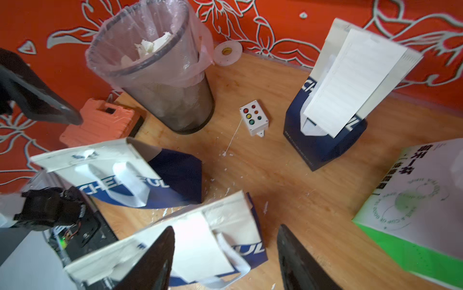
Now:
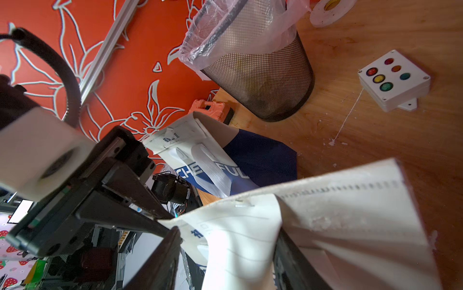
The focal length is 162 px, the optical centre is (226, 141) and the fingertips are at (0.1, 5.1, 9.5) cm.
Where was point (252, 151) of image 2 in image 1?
[170, 164]
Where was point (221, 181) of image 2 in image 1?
[142, 192]
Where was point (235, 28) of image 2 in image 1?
[160, 65]
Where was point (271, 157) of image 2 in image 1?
[185, 168]
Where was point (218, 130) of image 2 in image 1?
[145, 152]
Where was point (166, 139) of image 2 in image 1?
[77, 156]
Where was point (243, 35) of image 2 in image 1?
[166, 71]
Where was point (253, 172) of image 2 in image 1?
[171, 181]
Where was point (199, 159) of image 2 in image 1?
[122, 175]
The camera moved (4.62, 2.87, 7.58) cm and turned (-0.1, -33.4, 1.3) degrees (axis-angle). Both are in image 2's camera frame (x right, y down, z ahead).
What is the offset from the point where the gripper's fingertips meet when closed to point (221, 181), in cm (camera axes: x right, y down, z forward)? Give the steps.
Match in image 1: (142, 192)
Lens distortion: small
Without the rotation = (142, 192) rotated by (0.1, 33.4, -1.3) degrees = (244, 187)
Shift in x = 244 - 221 = 23 px
Pixels from centre = 244 - 226 = 18 px
Depth = (focal length · move right - pixels from centre · move ahead) / shift = (162 · 4.62 - 18 · 7.58) / 23 = (748.44 - 136.44) / 23 = 612 / 23 = 26.6 cm
Right of the camera ≈ -0.8 cm
Down from the camera ≈ 6.1 cm
From the fingertips = (right, down, depth) - fingertips = (-0.8, 6.1, 26.6) - (0.1, 5.1, 9.5) = (-0.9, 1.0, 17.1) cm
Is that point where the fingertips would close? no
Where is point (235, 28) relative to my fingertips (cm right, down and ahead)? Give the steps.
Match in image 1: (160, 65)
Lens distortion: small
Without the rotation = (160, 65) rotated by (0.1, 33.4, -1.3) degrees = (257, 69)
Shift in y = 69 - 28 = 41 px
Pixels from centre = 69 - 141 = -72 px
Depth = (focal length · move down - pixels from centre · move ahead) / shift = (162 · 2.87 - (-72) · 7.58) / 41 = (464.94 - (-545.76)) / 41 = 1010.7 / 41 = 24.7 cm
Right of the camera ≈ 1.4 cm
Down from the camera ≈ -16.0 cm
From the fingertips = (right, down, depth) - fingertips = (1.4, -16.0, 24.7) - (0.1, 5.1, 9.5) = (1.3, -21.1, 15.2) cm
Is that point where the fingertips would close? no
